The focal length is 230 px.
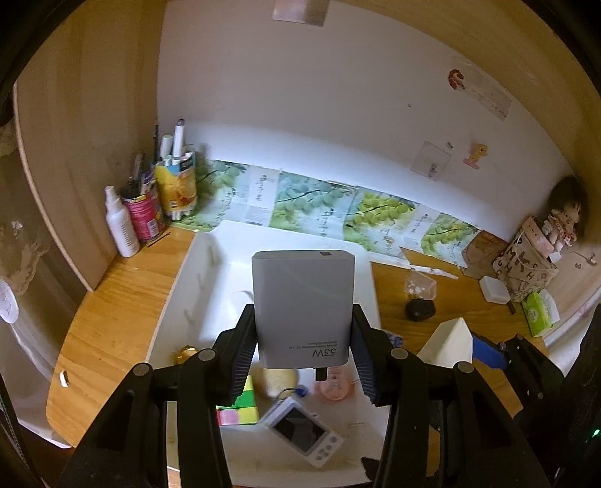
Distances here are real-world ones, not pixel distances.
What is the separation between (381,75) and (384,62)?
0.026 meters

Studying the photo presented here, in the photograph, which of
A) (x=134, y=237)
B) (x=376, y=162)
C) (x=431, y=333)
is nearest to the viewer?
(x=134, y=237)

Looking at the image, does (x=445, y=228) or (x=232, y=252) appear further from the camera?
(x=445, y=228)

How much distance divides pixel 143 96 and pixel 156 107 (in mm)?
53

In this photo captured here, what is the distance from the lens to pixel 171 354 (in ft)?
0.699

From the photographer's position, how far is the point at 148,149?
0.326m

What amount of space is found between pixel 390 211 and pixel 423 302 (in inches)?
8.28

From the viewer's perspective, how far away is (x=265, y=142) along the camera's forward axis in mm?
385

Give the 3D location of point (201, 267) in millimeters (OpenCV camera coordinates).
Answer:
(-144, 24, 312)

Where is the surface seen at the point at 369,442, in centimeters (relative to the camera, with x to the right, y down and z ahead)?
(7.4, 20.7, 17.7)

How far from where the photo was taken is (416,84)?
0.279 m

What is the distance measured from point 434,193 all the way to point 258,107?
389mm

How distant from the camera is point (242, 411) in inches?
7.12

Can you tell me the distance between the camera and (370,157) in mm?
391

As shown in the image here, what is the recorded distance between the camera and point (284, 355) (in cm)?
10.0

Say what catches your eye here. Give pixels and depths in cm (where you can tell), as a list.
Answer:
- pink disc (335, 384): 25.0 cm
- tissue pack (541, 311)
- clear bag (420, 283)
- spray bottle (120, 225): 28.1 cm
- white box (495, 289): 43.4 cm
- white bin (203, 270): 32.0 cm

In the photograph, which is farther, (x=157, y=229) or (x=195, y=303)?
(x=157, y=229)

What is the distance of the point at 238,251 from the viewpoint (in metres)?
0.353
